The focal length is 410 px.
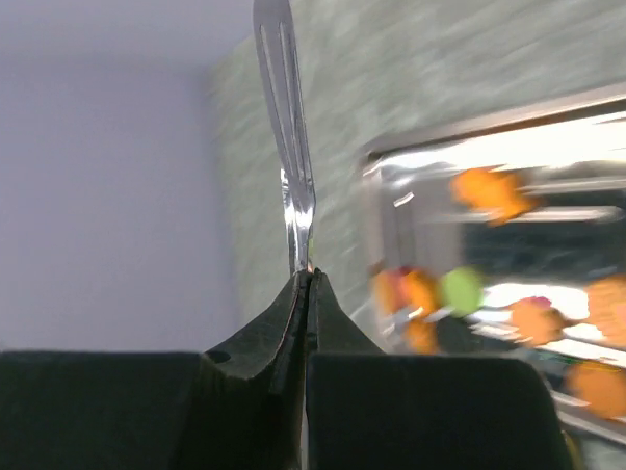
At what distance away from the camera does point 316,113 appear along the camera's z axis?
0.545 meters

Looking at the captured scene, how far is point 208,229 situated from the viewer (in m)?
0.860

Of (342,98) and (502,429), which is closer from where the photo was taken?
(502,429)

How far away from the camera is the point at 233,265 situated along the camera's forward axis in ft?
2.869

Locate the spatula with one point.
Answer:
[281,85]

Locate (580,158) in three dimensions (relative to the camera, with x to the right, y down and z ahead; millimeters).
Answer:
(195, -56, 288)

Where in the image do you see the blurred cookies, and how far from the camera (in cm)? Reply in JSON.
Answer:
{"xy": [489, 189], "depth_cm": 33.6}

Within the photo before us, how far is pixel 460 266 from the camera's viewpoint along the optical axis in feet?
1.282

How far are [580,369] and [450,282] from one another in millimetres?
127

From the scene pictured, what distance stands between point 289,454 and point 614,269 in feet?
0.989

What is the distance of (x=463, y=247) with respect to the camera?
385 millimetres

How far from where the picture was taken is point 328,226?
1.851ft

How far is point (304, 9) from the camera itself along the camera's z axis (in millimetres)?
530

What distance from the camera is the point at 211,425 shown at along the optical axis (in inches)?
1.56

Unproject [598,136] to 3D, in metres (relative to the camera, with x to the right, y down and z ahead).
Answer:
(0.200, -0.069, 0.276)

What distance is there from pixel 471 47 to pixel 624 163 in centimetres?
15.7

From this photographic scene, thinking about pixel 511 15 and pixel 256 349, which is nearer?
pixel 256 349

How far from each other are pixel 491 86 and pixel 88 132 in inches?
26.77

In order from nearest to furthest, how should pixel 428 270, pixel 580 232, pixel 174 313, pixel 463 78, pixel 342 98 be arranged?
pixel 580 232
pixel 463 78
pixel 428 270
pixel 342 98
pixel 174 313
